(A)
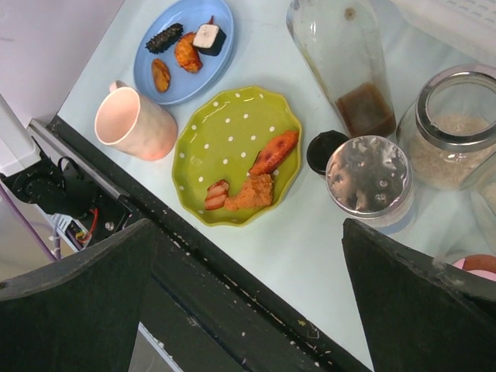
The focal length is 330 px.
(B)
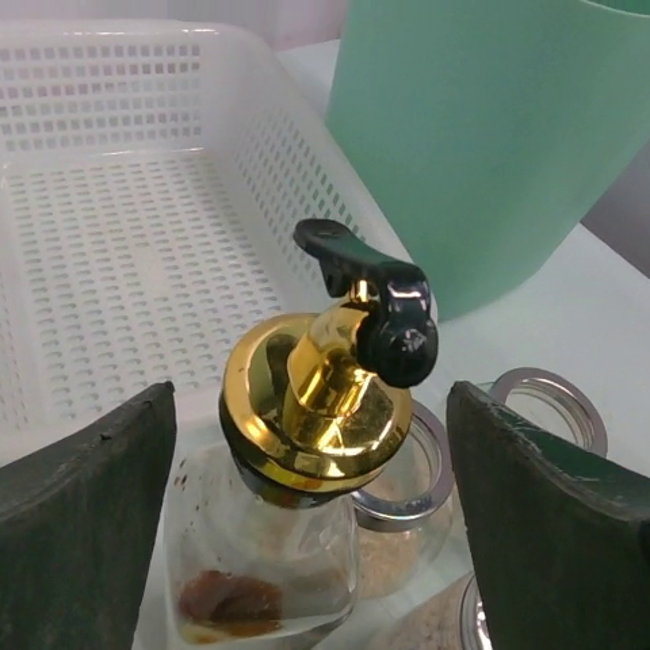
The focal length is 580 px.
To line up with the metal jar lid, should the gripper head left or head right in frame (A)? right
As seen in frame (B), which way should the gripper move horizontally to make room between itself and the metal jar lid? left
